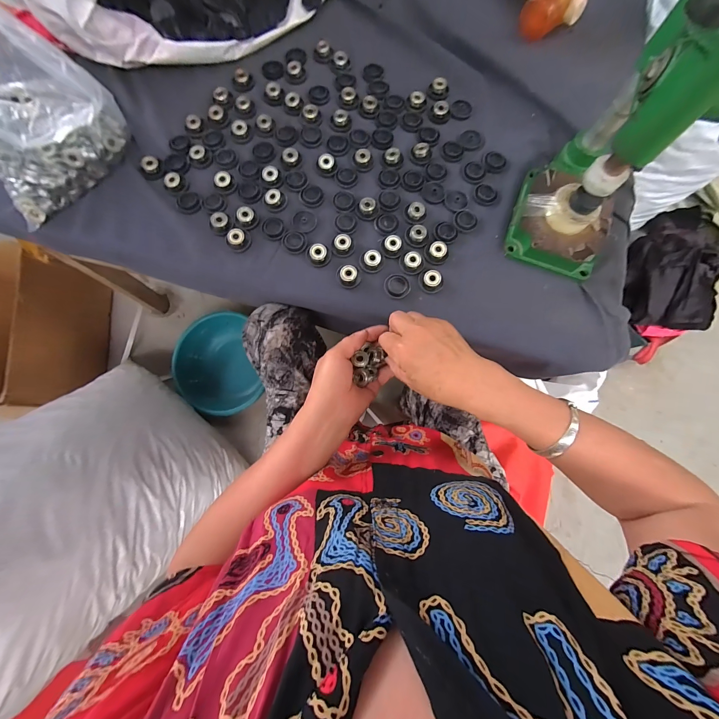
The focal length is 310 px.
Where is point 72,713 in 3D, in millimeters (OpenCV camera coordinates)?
(-170, 209, 184)

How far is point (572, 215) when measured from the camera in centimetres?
38.5

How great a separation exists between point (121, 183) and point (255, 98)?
0.774 feet

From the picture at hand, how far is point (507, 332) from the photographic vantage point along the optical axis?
1.369 feet

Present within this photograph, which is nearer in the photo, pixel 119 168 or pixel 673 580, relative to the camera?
pixel 673 580

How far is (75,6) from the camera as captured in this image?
0.370 metres

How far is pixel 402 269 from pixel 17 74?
0.553 metres

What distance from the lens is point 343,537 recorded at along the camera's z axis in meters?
0.231

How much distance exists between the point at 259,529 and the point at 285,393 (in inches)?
8.43

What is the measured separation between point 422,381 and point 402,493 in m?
0.107

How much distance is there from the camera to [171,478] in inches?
23.18

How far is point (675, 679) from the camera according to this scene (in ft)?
0.509

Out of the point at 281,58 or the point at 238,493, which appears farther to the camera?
the point at 281,58

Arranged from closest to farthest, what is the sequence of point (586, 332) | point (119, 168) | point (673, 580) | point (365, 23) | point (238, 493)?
point (673, 580), point (238, 493), point (586, 332), point (119, 168), point (365, 23)

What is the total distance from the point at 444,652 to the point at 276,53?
29.18 inches

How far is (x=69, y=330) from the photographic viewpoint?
801 mm

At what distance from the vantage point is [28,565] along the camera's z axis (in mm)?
390

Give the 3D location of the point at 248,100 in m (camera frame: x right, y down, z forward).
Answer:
(-0.167, -0.390, 0.470)

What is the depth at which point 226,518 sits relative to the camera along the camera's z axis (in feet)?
1.043

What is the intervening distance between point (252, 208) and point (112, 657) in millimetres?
468

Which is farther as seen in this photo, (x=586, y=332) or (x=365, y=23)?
(x=365, y=23)

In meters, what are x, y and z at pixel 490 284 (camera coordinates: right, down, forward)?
(0.176, -0.101, 0.420)

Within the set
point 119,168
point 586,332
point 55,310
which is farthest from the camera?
point 55,310
